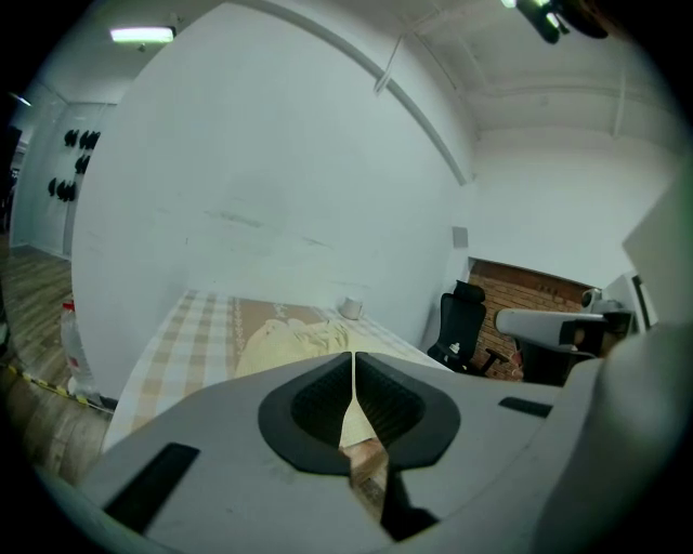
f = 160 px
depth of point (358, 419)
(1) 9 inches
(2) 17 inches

1

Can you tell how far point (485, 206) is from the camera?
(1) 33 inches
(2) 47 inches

2

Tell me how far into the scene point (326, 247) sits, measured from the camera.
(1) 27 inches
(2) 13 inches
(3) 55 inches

1

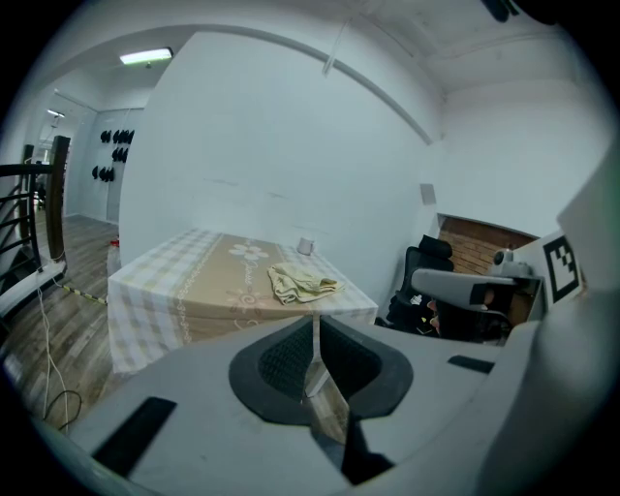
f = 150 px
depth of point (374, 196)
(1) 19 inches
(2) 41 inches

2

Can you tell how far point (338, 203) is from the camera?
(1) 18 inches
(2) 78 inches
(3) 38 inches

3

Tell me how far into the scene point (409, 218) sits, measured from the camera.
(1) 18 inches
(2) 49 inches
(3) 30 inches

2

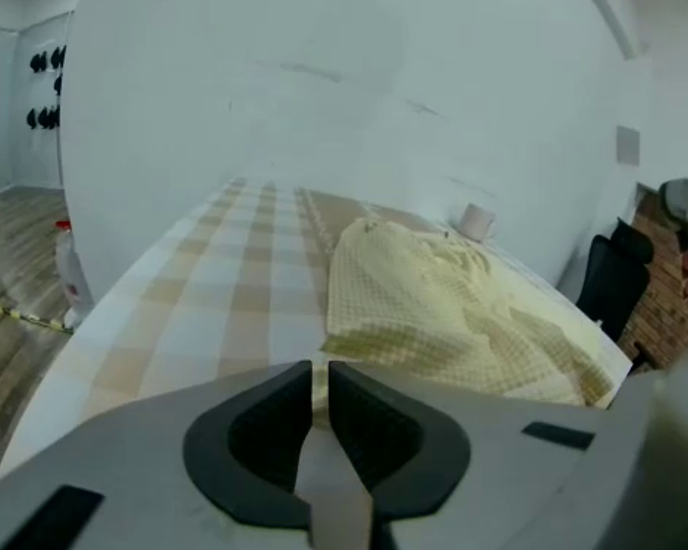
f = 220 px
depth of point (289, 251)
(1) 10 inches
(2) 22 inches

1

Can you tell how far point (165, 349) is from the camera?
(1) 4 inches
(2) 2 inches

1

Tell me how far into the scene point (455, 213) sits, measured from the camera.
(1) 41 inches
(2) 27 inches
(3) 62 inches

2

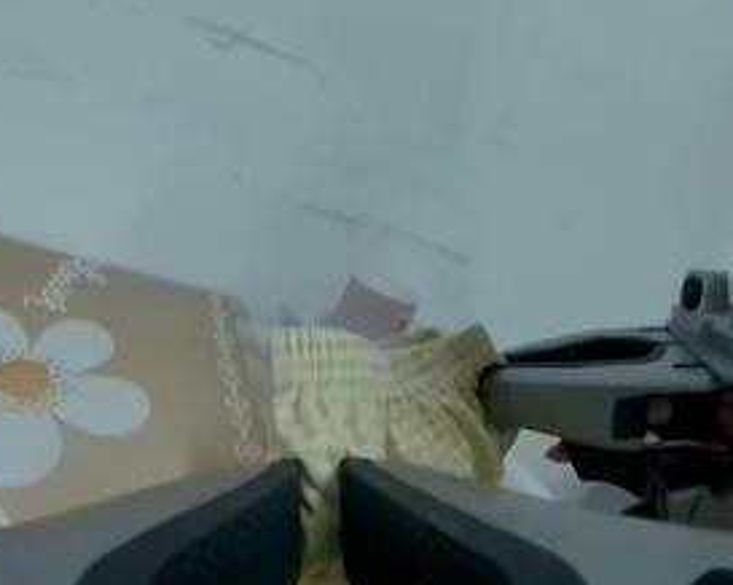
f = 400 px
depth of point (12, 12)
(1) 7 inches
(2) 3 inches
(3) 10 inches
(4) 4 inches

3

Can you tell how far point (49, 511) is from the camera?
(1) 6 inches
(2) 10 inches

1

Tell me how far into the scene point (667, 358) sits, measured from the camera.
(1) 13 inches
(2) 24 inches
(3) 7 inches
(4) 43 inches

3

